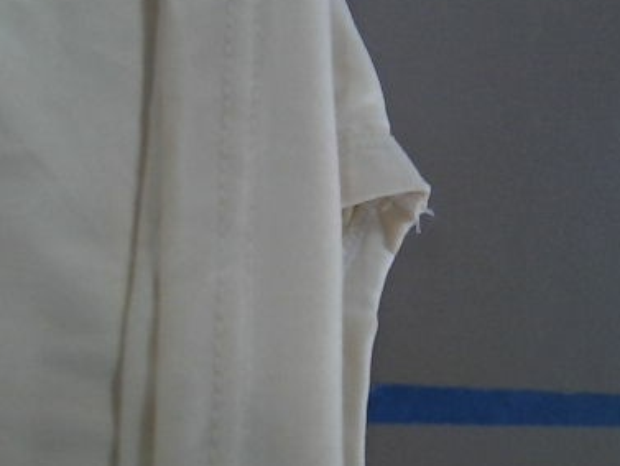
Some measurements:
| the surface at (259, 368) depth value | 160mm |
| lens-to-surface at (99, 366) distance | 145mm |
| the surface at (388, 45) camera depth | 216mm |
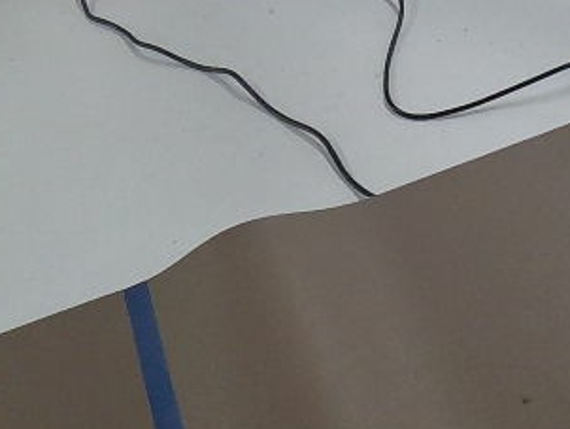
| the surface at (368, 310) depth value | 332mm |
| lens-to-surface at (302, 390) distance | 315mm |
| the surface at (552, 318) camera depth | 311mm |
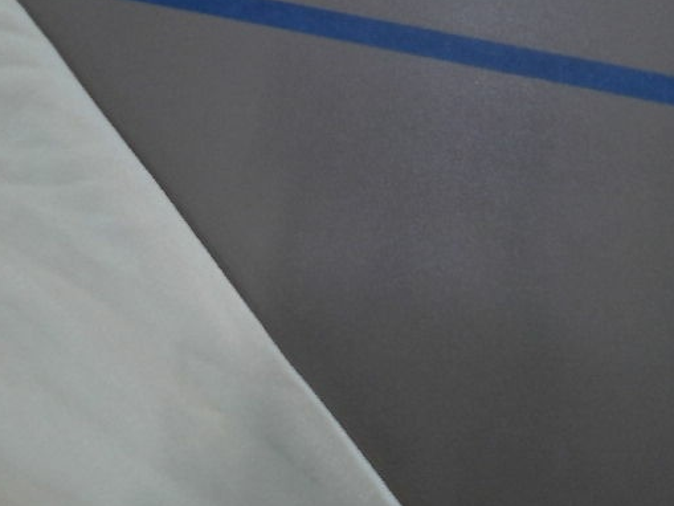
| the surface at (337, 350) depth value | 171mm |
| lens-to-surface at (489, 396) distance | 166mm |
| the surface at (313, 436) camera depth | 163mm |
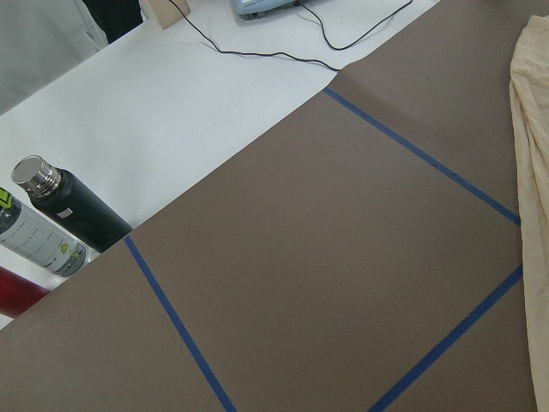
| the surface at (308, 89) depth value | 831mm |
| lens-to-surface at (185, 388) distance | 469mm |
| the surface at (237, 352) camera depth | 478mm |
